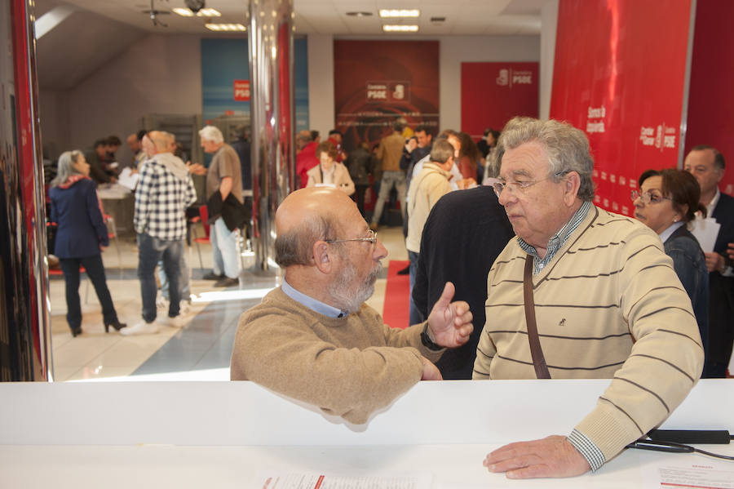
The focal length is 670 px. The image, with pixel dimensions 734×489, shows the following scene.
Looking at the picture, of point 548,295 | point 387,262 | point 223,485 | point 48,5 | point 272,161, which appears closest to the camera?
point 223,485

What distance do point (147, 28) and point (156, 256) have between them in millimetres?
10448

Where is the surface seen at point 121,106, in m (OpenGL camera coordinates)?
(-5.68, 3.19, -15.56)

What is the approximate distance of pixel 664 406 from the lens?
1273mm

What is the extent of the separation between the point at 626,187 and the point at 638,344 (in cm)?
511

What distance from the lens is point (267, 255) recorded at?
26.1 ft

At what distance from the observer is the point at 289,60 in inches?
266

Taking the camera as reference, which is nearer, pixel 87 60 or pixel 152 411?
pixel 152 411

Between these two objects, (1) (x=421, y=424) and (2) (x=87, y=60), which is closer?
(1) (x=421, y=424)

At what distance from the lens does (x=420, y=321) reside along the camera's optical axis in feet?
13.6

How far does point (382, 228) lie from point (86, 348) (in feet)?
27.4

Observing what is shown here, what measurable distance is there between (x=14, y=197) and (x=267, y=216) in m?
5.25

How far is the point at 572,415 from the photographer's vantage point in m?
1.40

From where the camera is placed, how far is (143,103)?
15578 mm

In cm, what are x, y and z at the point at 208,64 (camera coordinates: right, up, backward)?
(-366, 416, -1553)

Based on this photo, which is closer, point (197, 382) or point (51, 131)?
point (197, 382)

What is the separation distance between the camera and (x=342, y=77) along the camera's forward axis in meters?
15.6

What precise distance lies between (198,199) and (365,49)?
516 centimetres

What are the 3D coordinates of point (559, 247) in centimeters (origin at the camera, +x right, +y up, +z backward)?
(51, -1, -179)

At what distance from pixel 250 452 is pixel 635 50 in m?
5.55

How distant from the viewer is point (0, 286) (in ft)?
7.65

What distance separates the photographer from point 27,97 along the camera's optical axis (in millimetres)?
2262

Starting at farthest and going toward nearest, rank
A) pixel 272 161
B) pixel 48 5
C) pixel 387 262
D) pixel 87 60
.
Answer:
pixel 87 60, pixel 48 5, pixel 387 262, pixel 272 161
